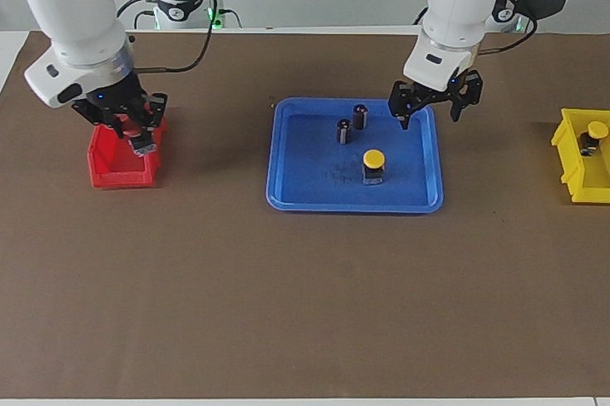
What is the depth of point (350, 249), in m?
0.922
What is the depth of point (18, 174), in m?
0.998
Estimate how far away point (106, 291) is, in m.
0.871
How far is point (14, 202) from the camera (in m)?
0.964
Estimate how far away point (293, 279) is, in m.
0.889
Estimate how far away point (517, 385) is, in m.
0.793
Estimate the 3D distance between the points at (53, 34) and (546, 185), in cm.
86.9
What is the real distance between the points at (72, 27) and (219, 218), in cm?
47.4
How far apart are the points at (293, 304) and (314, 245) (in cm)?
11.0
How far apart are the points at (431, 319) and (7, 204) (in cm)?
80.6
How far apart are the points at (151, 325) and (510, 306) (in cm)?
60.0
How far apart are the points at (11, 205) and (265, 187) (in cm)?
47.8
